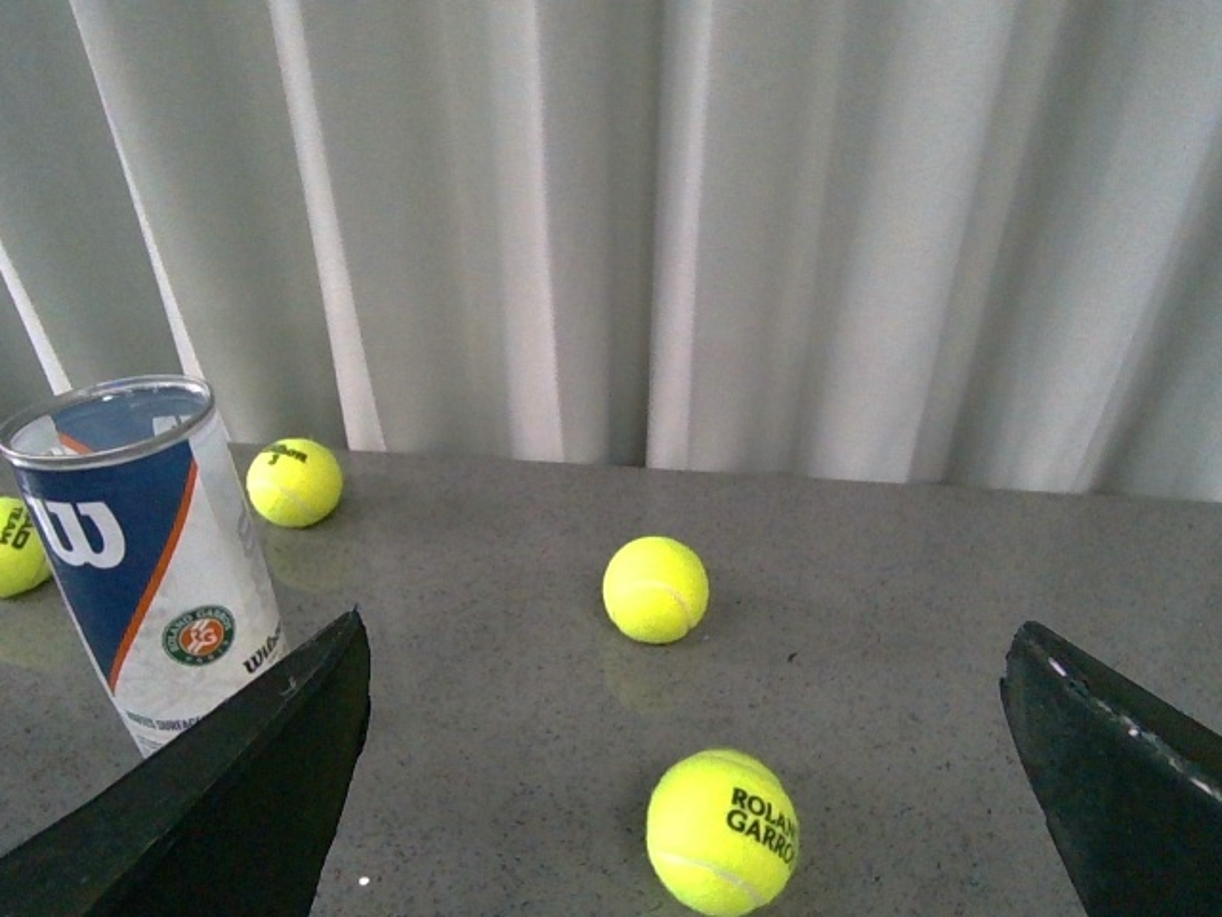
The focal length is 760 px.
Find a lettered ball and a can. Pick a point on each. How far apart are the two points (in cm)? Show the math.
Lettered ball: at (294, 478), depth ≈ 57.0 cm
Can: at (125, 472), depth ≈ 27.2 cm
Offset across the image ≈ 6.3 cm
Depth offset = 57.0 − 27.2 = 29.8 cm
Straight-line distance = √(offset across the image² + depth offset²) = √(6.3² + 29.8²) = 30.5 cm
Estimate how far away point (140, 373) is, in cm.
73.3
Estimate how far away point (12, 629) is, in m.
0.505
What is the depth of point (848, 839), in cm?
37.7
